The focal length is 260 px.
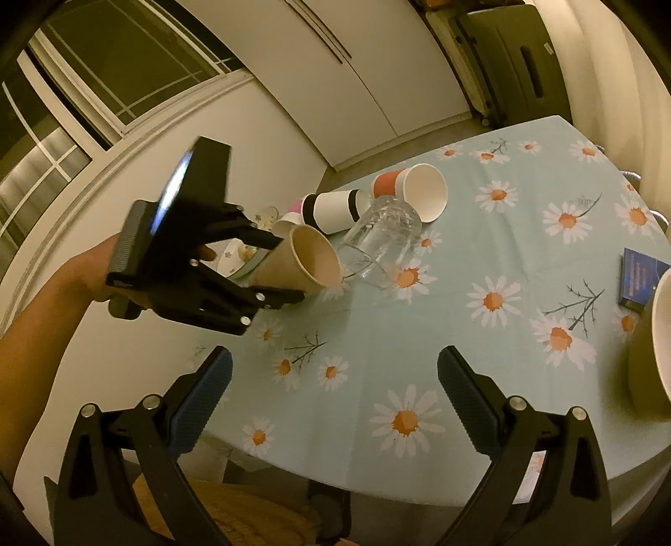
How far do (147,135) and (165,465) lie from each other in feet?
3.437

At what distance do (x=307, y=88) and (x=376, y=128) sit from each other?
0.487 meters

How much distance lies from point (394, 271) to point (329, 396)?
0.160 metres

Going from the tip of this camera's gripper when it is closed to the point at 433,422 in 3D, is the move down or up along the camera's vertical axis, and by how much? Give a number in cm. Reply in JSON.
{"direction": "down", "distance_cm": 8.0}

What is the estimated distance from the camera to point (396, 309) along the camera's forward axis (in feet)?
0.879

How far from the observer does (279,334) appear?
35.9cm

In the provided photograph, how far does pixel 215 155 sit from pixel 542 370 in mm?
286

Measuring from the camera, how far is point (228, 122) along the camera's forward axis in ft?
3.329

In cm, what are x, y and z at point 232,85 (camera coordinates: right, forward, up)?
(-54.7, 103.5, 106.0)

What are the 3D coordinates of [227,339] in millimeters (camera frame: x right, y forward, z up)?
(-192, 438, -110)

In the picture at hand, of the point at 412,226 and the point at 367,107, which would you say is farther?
the point at 367,107

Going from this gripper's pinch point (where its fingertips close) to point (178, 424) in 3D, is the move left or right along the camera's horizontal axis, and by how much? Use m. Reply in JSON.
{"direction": "left", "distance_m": 0.050}

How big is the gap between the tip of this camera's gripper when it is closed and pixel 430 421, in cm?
12.3

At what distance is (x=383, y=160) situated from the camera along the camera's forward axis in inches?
56.27

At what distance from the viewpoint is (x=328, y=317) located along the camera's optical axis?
0.320 metres

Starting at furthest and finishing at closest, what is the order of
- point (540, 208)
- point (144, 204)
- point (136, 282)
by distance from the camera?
point (540, 208) > point (144, 204) > point (136, 282)

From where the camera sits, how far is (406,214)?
10.62 inches

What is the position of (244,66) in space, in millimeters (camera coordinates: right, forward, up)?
(-548, 1133, 1333)

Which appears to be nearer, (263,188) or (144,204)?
(144,204)

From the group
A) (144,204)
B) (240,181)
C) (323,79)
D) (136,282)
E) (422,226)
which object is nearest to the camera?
(136,282)

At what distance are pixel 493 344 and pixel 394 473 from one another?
0.137 m

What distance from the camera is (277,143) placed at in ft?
4.254

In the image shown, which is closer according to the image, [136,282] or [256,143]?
[136,282]

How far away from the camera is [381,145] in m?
1.461

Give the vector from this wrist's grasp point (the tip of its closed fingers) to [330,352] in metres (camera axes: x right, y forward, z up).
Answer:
(-0.003, 0.157, -0.046)

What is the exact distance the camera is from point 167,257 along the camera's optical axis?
0.468ft

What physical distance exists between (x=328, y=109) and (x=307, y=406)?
157.5 cm
